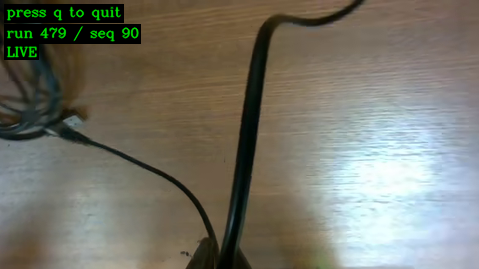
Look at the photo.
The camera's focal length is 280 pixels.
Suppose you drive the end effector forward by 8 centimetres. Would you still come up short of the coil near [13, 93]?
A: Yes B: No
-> A
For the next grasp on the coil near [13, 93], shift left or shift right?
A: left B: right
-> A
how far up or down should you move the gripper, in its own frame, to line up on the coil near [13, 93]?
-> Up: 1.8 centimetres.
